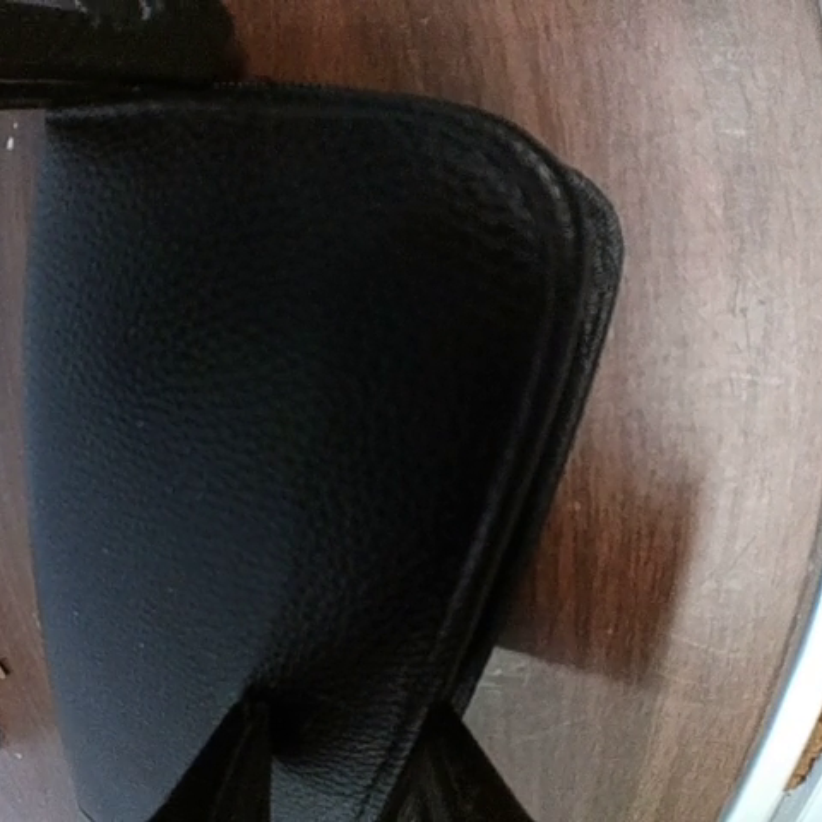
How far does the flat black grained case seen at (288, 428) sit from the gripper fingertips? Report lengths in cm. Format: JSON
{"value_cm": 5.5}
